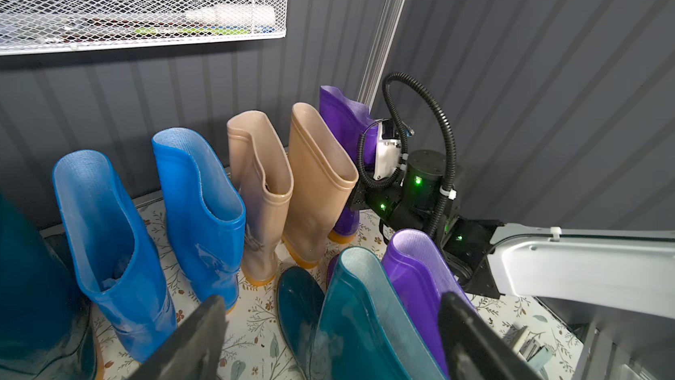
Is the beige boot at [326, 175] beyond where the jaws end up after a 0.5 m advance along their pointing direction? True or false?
false

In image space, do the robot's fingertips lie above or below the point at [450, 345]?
above

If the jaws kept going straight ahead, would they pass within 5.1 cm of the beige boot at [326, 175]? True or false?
false

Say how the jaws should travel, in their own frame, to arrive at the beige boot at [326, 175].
left 0.005 m, down 0.104 m and forward 0.251 m

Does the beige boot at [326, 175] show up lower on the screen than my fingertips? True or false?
false

